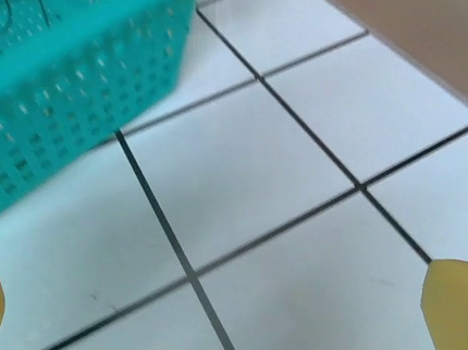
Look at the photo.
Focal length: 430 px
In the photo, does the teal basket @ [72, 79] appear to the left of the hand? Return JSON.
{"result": true}

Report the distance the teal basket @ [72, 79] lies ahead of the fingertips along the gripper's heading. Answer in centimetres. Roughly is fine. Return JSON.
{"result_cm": 11}

